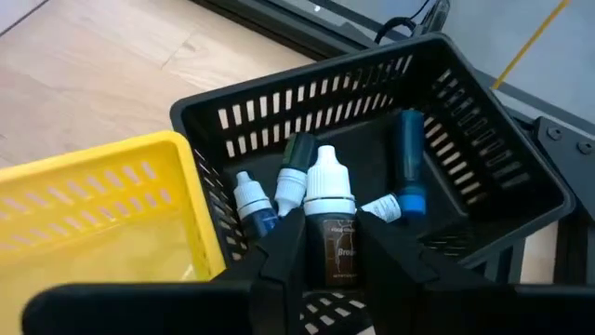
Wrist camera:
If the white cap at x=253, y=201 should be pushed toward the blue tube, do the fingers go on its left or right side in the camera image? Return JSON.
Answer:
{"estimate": "left"}
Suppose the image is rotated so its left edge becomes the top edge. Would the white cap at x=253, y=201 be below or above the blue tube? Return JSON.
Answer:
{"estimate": "above"}
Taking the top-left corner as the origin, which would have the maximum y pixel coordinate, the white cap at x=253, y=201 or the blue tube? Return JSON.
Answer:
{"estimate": "the white cap"}
